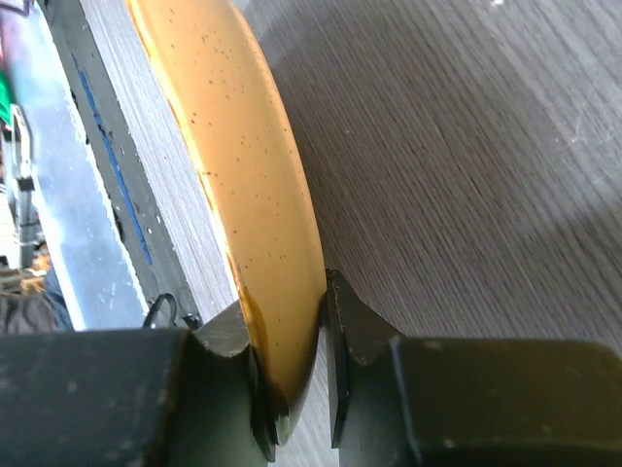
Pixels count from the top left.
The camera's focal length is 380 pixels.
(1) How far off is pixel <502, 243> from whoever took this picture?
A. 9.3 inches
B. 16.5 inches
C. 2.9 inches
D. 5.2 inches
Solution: D
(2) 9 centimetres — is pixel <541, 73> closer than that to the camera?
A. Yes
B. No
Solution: B
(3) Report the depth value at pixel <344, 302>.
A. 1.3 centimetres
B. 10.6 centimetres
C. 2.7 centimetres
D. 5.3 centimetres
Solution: B
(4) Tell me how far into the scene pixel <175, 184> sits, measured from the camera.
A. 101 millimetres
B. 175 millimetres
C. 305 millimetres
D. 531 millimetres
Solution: C
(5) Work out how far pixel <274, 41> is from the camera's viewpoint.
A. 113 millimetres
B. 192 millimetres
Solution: B
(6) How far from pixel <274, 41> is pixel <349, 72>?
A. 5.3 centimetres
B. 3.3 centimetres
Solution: A
